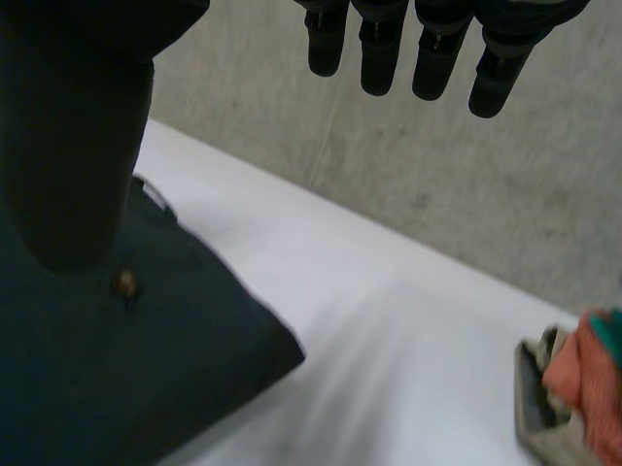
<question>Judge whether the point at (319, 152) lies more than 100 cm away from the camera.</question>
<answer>No.</answer>
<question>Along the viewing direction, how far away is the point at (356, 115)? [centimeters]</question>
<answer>Around 67.7 cm.</answer>
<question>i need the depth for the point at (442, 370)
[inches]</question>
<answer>Around 14.6 in.</answer>
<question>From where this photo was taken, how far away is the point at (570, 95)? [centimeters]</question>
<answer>Around 53.7 cm.</answer>
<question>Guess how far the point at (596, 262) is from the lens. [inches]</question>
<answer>Around 22.7 in.</answer>
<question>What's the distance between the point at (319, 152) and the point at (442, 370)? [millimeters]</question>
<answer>Around 467 mm.</answer>
